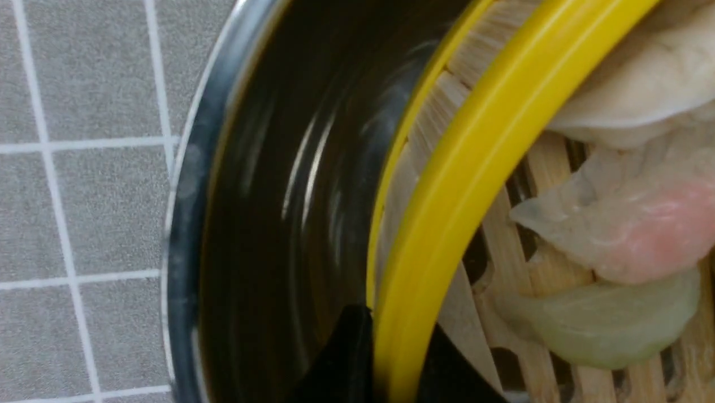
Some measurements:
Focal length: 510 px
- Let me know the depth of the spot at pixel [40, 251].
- 17.2 cm
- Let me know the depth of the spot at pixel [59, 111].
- 16.1 cm
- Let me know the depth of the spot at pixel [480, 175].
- 6.9 cm
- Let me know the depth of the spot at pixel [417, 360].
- 7.7 cm
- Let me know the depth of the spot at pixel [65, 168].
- 16.6 cm
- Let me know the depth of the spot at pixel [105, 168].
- 16.9 cm
